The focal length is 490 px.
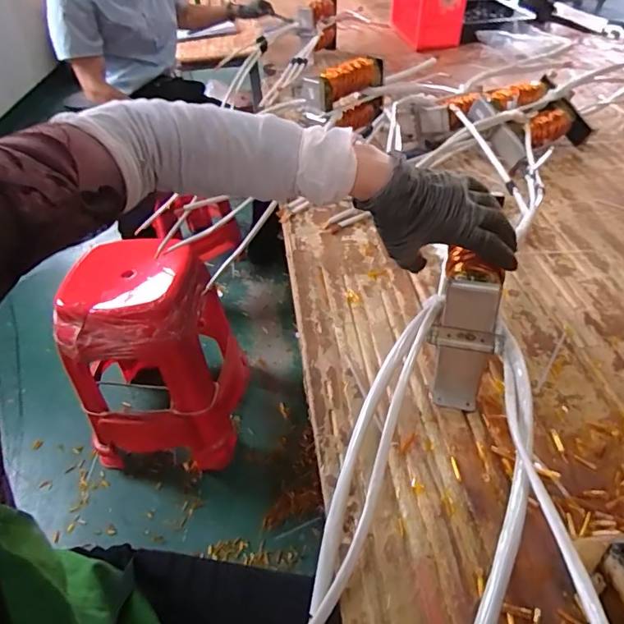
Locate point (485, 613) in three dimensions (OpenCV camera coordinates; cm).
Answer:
(11.0, 19.2, 31.1)

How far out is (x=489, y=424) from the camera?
514 mm

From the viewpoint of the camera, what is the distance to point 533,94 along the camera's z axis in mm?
937

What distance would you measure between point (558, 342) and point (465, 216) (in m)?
0.25

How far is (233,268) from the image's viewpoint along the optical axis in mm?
1930

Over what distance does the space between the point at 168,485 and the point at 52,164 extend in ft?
3.62

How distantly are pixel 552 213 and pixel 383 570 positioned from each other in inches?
25.35

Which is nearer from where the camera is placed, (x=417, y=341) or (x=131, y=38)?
(x=417, y=341)

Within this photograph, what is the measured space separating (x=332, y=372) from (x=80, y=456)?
1.07 meters

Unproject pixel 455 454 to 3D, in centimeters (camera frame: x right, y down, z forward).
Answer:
(14.4, 14.3, 49.2)

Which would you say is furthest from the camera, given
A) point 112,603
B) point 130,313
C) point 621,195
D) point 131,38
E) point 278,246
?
point 278,246

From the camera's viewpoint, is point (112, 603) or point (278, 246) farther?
point (278, 246)

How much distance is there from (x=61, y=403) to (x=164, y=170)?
1.30 m

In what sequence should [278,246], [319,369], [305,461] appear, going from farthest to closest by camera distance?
[278,246] > [305,461] > [319,369]

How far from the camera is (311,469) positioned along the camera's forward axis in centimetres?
126.2

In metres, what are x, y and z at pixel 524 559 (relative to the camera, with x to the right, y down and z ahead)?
(0.178, 0.208, 0.411)

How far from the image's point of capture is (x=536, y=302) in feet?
2.12

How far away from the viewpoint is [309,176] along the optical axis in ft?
1.38

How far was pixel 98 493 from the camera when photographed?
49.27 inches

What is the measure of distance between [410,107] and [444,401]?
68.0cm

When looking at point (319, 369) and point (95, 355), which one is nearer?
point (319, 369)

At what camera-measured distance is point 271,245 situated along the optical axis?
1936 mm

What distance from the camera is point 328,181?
0.42m
